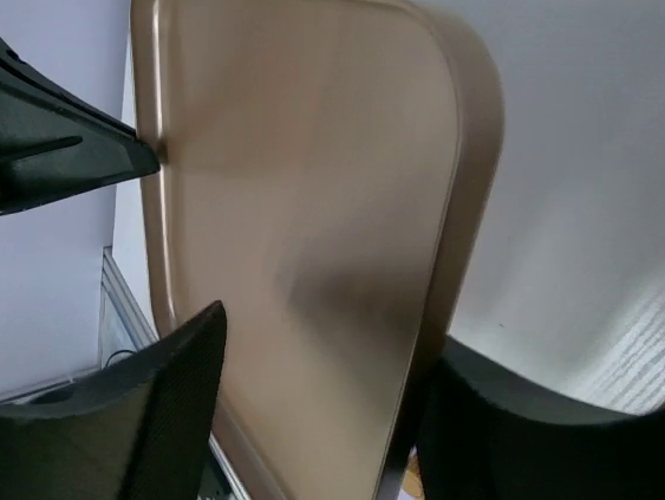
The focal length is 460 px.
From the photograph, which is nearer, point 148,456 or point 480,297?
point 148,456

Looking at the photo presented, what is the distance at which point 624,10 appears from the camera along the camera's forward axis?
0.538 ft

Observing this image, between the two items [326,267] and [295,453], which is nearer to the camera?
[326,267]

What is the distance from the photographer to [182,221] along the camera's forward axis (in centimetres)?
22.7

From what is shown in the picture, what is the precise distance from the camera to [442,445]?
4.00 inches

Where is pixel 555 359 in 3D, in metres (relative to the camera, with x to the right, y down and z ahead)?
(0.097, 0.048, 0.202)

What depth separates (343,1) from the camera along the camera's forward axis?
0.357 ft

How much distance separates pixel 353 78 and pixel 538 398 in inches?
3.14

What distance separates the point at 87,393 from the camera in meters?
0.079

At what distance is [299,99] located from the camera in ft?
0.428

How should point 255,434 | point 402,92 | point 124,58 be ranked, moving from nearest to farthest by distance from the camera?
1. point 402,92
2. point 255,434
3. point 124,58

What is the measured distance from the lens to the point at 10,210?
21.3cm

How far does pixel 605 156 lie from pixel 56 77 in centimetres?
56.0

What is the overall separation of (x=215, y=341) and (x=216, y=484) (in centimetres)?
43.5

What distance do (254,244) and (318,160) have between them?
5.4 centimetres

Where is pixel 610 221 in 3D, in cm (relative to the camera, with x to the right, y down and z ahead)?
(10.6, -1.1, 17.8)

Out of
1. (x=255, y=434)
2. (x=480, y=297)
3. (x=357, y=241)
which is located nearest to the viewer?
(x=357, y=241)

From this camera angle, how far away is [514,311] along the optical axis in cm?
21.3

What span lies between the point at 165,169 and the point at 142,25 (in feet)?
0.214

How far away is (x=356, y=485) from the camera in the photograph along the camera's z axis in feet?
0.464

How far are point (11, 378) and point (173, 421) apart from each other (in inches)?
33.18

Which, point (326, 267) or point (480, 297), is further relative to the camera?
point (480, 297)

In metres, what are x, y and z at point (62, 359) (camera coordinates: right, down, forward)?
(-0.476, 0.193, 0.793)
